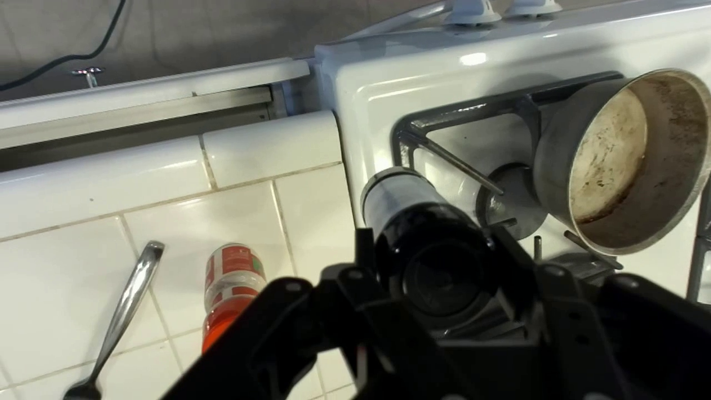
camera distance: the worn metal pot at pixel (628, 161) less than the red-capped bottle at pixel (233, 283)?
no

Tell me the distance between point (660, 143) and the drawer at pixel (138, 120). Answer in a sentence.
Going straight from point (660, 143) to the drawer at pixel (138, 120) covers 481 mm.

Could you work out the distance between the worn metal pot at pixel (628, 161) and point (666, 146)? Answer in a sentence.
In the real scene, the worn metal pot at pixel (628, 161) and point (666, 146) are separated by 34 mm, point to point.

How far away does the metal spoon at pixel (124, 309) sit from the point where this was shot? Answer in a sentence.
Measured from the camera, the metal spoon at pixel (124, 309) is 309 mm away.

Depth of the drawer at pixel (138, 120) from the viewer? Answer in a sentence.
The depth of the drawer at pixel (138, 120) is 334 mm.

